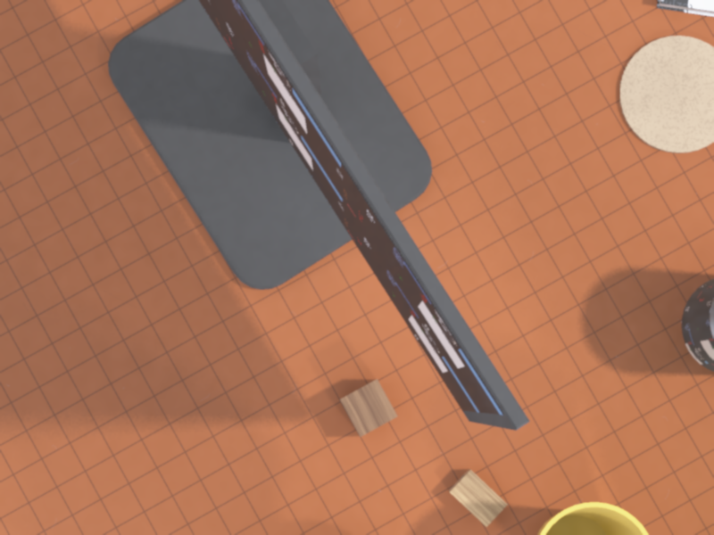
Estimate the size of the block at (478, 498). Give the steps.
True size ≈ 3.8 cm
Endpoints: (458, 479), (496, 515)
Size in pixels = √((496 − 458)² + (515 − 479)²) = 52 px
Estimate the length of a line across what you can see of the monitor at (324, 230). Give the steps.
True size ≈ 16.5 cm
Endpoints: (243, 282), (430, 163)
Size in pixels = √((430 − 243)² + (282 − 163)²) = 222 px
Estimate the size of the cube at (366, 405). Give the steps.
True size ≈ 3.0 cm
Endpoints: (358, 390), (379, 426)
Size in pixels = √((379 − 358)² + (426 − 390)²) = 42 px
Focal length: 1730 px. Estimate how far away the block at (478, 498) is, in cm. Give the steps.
Distance = focal length × true size ÷ size in pixels = 1730 × 3.8 ÷ 52 = 126.4 cm
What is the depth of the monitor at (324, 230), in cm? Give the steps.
Distance = focal length × true size ÷ size in pixels = 1730 × 16.5 ÷ 222 = 128.6 cm
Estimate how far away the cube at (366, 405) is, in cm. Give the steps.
Distance = focal length × true size ÷ size in pixels = 1730 × 3.0 ÷ 42 = 123.6 cm
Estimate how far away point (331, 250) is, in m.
1.285
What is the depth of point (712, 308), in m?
1.185
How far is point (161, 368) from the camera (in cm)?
128.7
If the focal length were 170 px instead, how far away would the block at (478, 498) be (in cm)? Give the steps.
Distance = focal length × true size ÷ size in pixels = 170 × 3.8 ÷ 52 = 12.4 cm
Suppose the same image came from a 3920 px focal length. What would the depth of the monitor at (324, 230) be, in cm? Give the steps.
Distance = focal length × true size ÷ size in pixels = 3920 × 16.5 ÷ 222 = 291.4 cm
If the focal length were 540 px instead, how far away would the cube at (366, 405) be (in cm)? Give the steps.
Distance = focal length × true size ÷ size in pixels = 540 × 3.0 ÷ 42 = 38.6 cm
